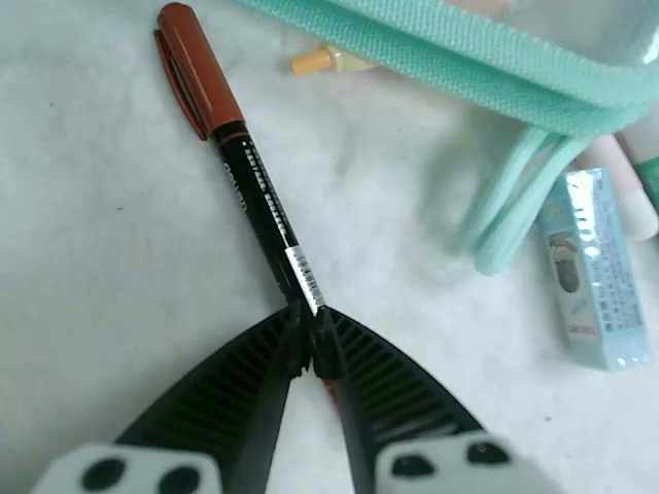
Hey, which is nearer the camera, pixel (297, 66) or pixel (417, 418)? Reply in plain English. Pixel (417, 418), it seems.
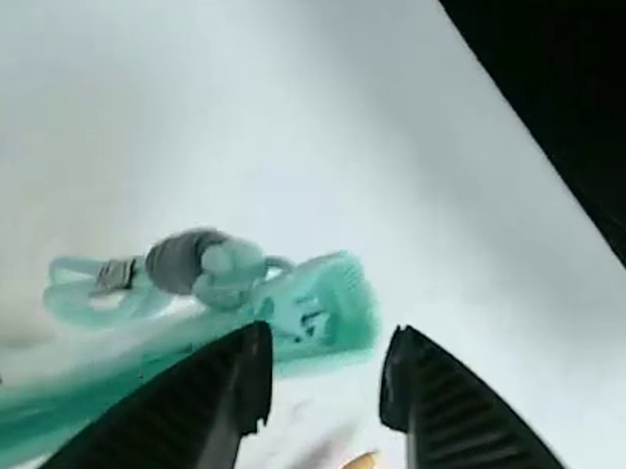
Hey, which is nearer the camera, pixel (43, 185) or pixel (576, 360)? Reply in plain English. Pixel (43, 185), it seems.
